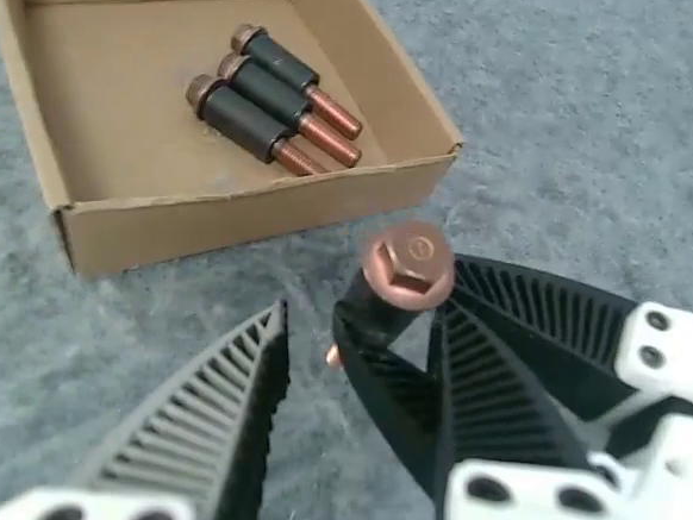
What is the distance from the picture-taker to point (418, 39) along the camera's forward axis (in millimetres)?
379

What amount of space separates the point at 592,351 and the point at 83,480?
0.11 metres

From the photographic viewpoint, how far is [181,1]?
0.31 m

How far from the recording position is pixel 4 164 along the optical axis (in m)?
0.23

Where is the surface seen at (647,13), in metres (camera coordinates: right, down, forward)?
(0.275, -0.225, 0.490)

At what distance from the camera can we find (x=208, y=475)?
8.5 cm

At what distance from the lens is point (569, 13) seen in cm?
45.9

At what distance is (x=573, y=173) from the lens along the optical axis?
350 millimetres

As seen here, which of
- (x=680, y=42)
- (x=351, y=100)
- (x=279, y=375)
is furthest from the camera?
(x=680, y=42)

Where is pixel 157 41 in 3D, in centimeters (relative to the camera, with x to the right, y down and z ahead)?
(-10.0, -11.6, 28.6)

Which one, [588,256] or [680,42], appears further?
[680,42]

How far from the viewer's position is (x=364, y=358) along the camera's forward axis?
131 mm

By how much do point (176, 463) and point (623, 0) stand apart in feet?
1.85

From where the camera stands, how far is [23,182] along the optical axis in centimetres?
23.1

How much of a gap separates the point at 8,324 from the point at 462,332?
0.17 meters

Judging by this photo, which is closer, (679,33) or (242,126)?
(242,126)

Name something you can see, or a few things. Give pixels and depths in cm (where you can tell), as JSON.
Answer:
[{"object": "sleeved bolt", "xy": [404, 281], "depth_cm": 12.3}, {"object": "box", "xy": [241, 213]}]

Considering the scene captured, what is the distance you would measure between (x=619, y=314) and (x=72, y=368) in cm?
18.1
